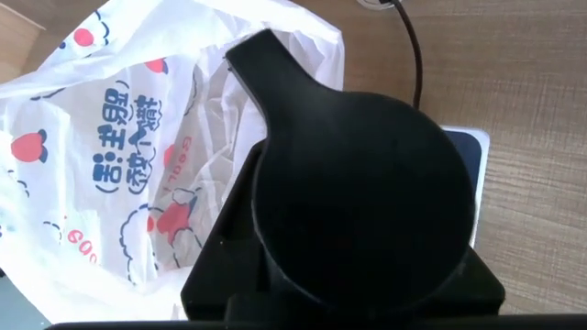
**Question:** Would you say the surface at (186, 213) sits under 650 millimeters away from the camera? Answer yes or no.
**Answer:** yes

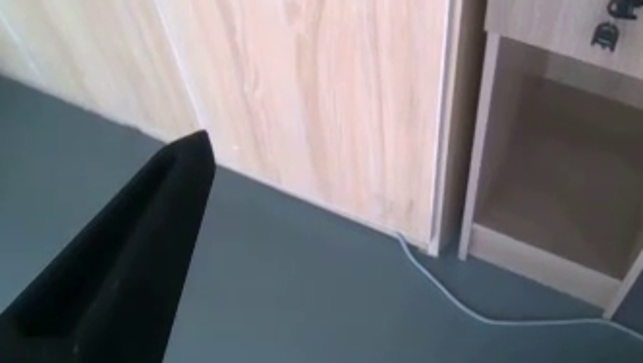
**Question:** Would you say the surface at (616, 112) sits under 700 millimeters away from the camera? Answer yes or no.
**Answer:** no

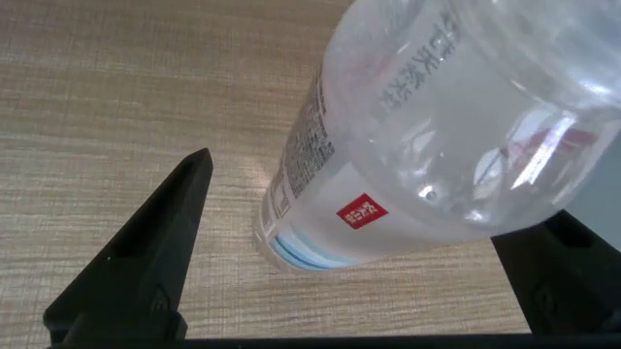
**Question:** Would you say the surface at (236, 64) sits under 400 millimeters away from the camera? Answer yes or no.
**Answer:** yes

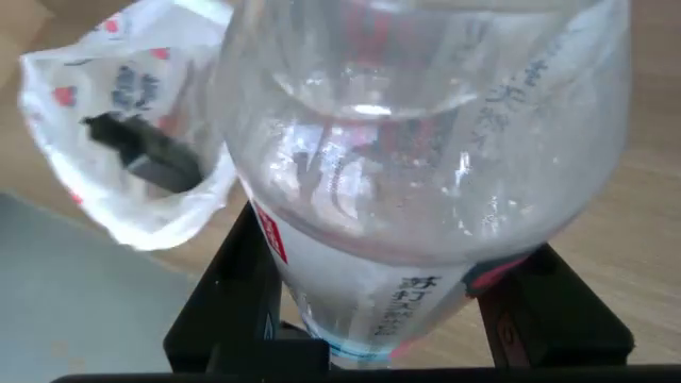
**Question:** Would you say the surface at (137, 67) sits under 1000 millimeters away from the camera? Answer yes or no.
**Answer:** yes

